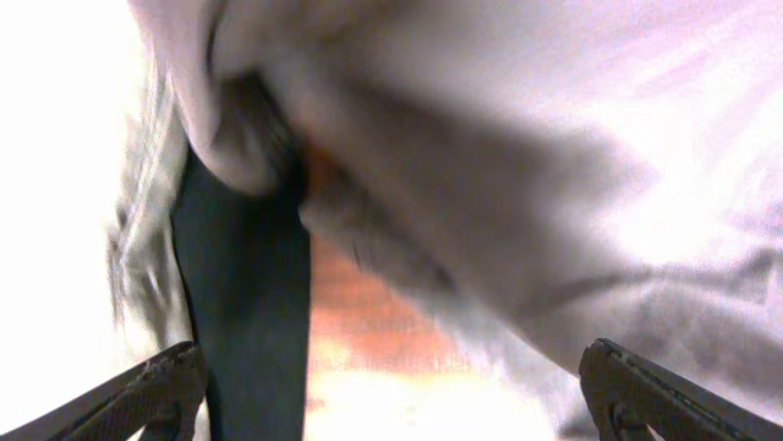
on the wrist cam picture how far up or down is the grey cloth near 551,130 from where the fingers aim
No need to be exact. Reply in plain English.
Answer:
Jog 32 millimeters up.
Depth of the grey cloth near 551,130 from the viewer? No need to be exact. Reply in plain English.
Answer:
It's about 171 millimeters away.
Give the lateral move that would center the gripper on the grey cloth near 551,130. No need to be exact. Reply in plain English.
Answer:
I'd say 68 millimeters right.
